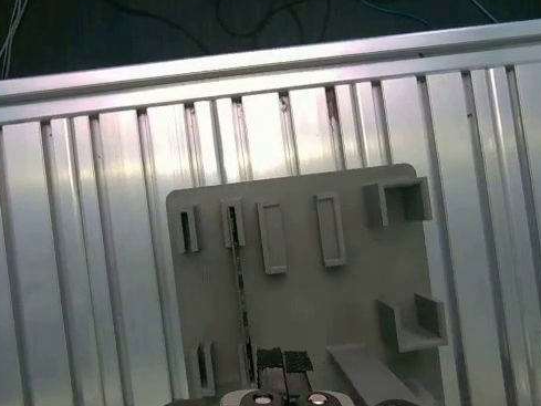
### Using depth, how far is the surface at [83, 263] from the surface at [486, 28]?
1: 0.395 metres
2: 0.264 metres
1

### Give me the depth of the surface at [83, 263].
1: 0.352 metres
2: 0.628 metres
1

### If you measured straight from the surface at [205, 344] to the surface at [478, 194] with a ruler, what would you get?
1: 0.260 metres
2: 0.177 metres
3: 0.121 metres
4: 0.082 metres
1

